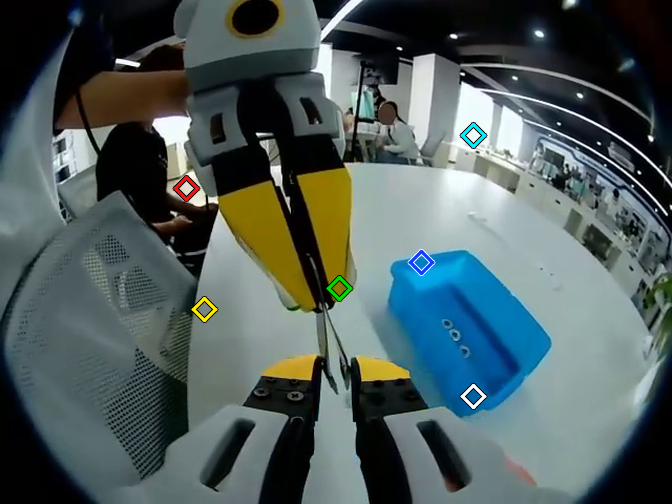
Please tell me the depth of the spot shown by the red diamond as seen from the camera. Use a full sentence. In camera coordinates, the spot shown by the red diamond has a depth of 263.2 cm.
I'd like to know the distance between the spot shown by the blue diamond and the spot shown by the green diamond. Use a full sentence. Measured point to point, the spot shown by the blue diamond and the spot shown by the green diamond are 18.0 cm apart.
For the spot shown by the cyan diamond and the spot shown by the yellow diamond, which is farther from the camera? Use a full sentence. When the spot shown by the cyan diamond and the spot shown by the yellow diamond are compared by camera distance, the farther is the spot shown by the cyan diamond.
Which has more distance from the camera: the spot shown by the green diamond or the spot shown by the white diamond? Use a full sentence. In terms of distance to the camera, between the spot shown by the white diamond and the spot shown by the green diamond the larger belongs to the spot shown by the white diamond.
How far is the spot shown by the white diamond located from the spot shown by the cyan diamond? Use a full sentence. The straight-line distance between the spot shown by the white diamond and the spot shown by the cyan diamond is 545.1 cm.
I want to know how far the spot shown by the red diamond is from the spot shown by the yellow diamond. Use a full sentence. The vector from the spot shown by the red diamond to the spot shown by the yellow diamond has a length of 336.9 cm.
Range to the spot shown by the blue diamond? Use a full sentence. In camera coordinates, the spot shown by the blue diamond has a depth of 23.1 cm.
